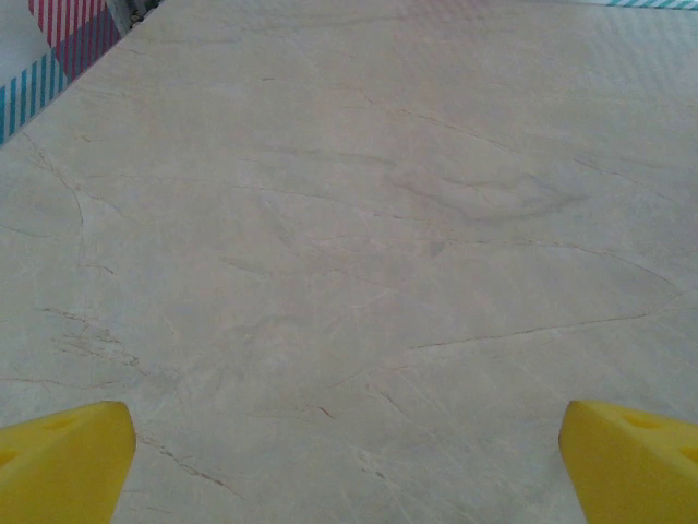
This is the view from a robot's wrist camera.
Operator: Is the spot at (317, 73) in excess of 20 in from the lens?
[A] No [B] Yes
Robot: A
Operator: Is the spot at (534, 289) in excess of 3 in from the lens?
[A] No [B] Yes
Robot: B
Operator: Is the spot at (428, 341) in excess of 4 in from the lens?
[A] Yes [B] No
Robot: A
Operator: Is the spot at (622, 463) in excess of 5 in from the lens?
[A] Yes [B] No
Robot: B
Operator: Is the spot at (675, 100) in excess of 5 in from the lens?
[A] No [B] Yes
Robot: B
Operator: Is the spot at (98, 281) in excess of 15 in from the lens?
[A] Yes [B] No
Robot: B
